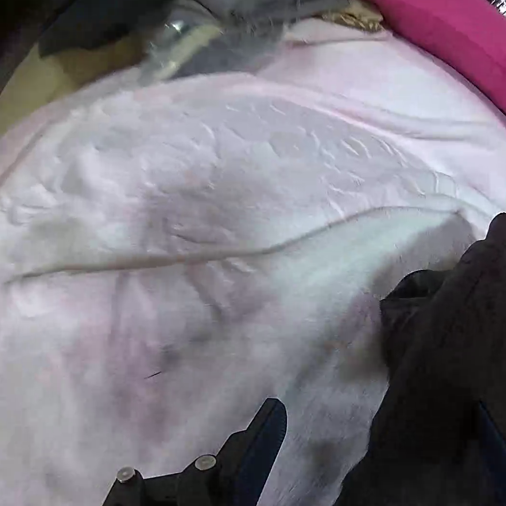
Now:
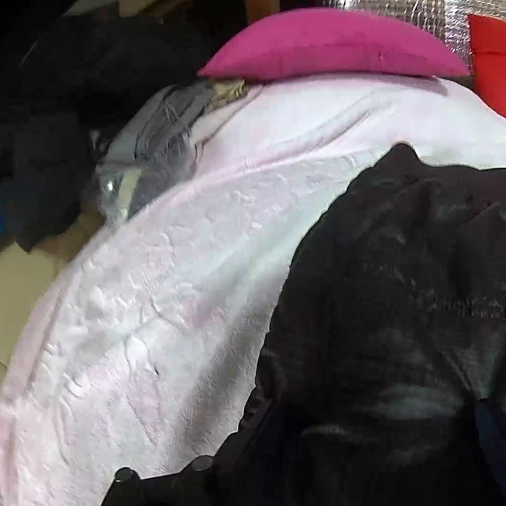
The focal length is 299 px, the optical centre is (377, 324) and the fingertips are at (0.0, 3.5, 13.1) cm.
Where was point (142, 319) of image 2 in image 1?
[147, 245]
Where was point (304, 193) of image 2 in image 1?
[392, 198]
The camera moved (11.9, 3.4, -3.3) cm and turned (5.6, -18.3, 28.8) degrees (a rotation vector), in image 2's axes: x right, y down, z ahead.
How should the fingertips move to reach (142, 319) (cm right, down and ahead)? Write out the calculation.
Match in image 1: (147, 245)
Lens distortion: too large to triangulate
Depth by eye ≈ 20.8 cm
Right of the camera ≈ -21.2 cm
Down from the camera ≈ -0.5 cm
From the fingertips = (right, down, depth) - fingertips = (-21.2, -0.5, 20.8) - (0.0, 3.5, 13.1) = (-21.2, -4.0, 7.7) cm
If I closed now, would that point be between the fingertips? no
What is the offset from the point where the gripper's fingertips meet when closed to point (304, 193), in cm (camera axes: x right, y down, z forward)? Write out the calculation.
Match in image 1: (392, 198)
Lens distortion: large, but it has little effect on this depth
Corrected for the turn = (392, 198) rotated by (-5.6, 18.3, -28.8) degrees = (429, 211)
Shift in x = 429 - 304 = 125 px
Pixels from centre = 429 - 377 = 52 px
Depth = (focal length · move right - pixels from centre · move ahead) / shift = (299 · 11.9 - 52 · (-3.3)) / 125 = (3558.1 - (-171.6)) / 125 = 3729.7 / 125 = 29.8 cm
Right of the camera ≈ -8.0 cm
Down from the camera ≈ -14.4 cm
From the fingertips = (right, down, depth) - fingertips = (-8.0, -14.4, 29.8) - (0.0, 3.5, 13.1) = (-8.0, -17.9, 16.7) cm
If I closed now, would that point be between the fingertips? no
